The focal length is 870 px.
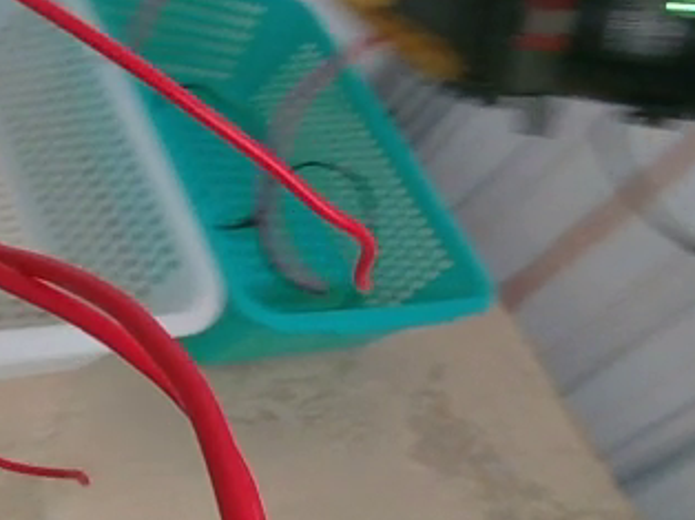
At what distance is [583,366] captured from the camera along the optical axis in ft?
2.994

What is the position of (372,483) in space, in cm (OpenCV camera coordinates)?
(1.7, 16.0, 61.9)

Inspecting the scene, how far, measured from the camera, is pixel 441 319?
61.2cm

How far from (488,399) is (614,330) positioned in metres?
0.191

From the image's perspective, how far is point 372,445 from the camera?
0.644 metres

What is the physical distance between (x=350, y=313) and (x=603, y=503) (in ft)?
1.248

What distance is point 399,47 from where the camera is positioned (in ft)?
1.162

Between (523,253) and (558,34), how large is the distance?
0.656 metres

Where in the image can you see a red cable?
[198, 377]

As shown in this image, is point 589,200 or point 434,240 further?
point 589,200

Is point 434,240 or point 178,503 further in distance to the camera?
point 434,240

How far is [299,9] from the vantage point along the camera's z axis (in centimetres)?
78.4

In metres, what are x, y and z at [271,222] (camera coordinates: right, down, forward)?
(-0.065, -0.031, 0.725)

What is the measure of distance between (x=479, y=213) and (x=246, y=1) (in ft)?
1.245

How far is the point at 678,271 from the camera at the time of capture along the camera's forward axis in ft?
2.796

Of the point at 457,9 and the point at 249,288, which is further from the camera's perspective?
the point at 249,288

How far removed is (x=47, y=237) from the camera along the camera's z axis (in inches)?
21.56

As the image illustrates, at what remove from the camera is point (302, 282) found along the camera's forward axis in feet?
2.295
